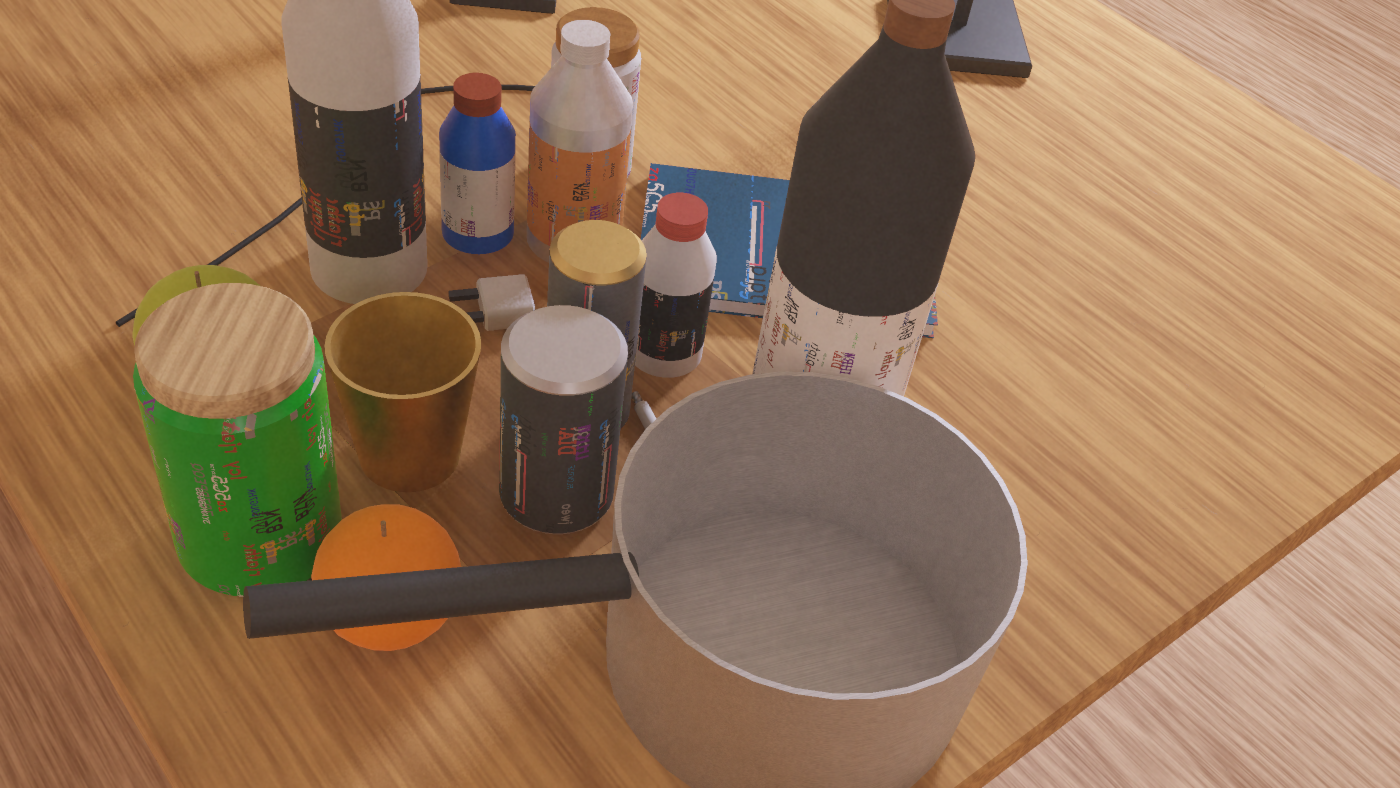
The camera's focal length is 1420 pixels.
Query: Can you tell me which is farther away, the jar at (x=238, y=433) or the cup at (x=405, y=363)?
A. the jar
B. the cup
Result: B. the cup
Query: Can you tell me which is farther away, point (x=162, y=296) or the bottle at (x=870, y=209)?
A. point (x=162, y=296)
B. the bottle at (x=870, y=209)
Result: A. point (x=162, y=296)
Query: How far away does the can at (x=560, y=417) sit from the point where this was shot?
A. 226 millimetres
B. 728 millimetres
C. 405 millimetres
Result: B. 728 millimetres
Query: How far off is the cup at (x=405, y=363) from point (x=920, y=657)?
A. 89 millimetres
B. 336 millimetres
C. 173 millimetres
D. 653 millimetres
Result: B. 336 millimetres
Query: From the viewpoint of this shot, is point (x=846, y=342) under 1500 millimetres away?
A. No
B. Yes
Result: B. Yes
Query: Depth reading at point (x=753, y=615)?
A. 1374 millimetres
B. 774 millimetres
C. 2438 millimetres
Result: B. 774 millimetres
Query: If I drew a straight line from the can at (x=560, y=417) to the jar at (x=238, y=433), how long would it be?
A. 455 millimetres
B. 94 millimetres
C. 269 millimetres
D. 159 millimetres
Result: D. 159 millimetres
